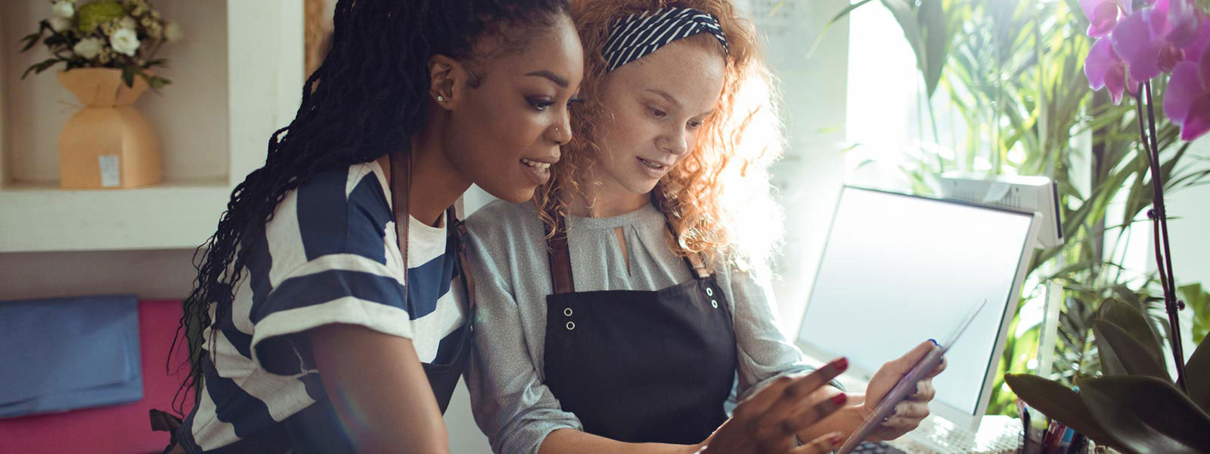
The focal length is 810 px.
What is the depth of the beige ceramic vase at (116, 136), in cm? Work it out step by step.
Edge pixels: (109, 68), (109, 189)
Physical size ≈ 21.9 cm
Size in the image = 189 - 68 = 121 px
Distance = focal length × physical size / size in the image = 810 × 21.9 / 121 = 146.6 cm
